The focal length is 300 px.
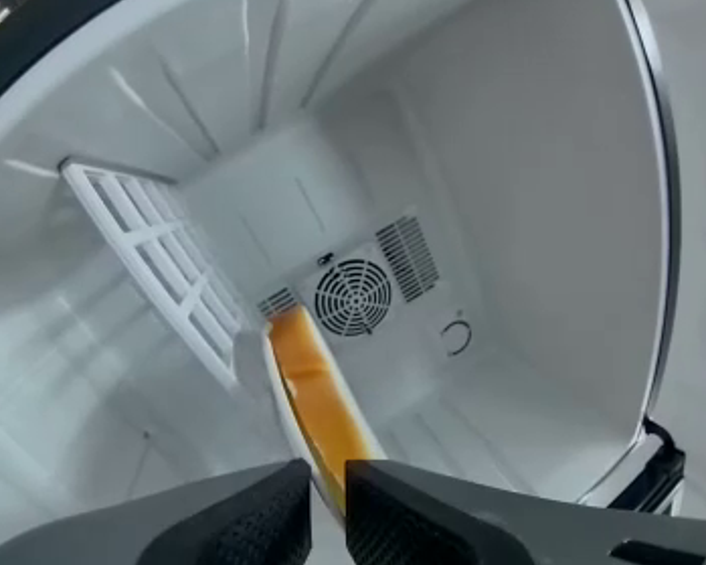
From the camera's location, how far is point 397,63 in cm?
22.2

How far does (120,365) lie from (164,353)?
0.05 metres

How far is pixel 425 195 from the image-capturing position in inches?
12.04

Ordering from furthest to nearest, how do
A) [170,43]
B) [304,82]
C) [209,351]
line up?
[304,82]
[209,351]
[170,43]

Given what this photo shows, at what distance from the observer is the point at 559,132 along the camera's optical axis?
0.16 metres

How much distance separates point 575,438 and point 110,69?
38.8cm

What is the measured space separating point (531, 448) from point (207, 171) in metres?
0.39

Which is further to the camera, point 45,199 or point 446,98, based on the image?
point 446,98

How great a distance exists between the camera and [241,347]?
147 millimetres

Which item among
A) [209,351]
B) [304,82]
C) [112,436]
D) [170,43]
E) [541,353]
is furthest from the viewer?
[541,353]

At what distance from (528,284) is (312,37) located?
0.828ft

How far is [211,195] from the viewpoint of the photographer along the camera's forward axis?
243 mm

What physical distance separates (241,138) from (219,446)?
32.0 centimetres

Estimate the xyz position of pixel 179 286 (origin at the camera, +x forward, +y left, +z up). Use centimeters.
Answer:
(12.0, 7.5, -0.1)

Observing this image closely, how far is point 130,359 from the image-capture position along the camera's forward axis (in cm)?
25.0

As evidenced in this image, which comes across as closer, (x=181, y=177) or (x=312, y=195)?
(x=181, y=177)

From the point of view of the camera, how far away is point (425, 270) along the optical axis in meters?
0.33

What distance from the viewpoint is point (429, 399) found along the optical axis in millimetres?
362

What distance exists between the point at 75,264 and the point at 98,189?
18.0 cm

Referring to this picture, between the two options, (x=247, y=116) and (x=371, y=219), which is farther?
(x=371, y=219)

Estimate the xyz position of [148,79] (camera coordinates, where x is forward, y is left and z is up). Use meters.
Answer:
(0.072, 0.059, 0.063)

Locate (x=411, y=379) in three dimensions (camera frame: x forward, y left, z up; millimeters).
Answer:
(358, -73, -117)

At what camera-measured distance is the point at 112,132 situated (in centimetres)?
8.4
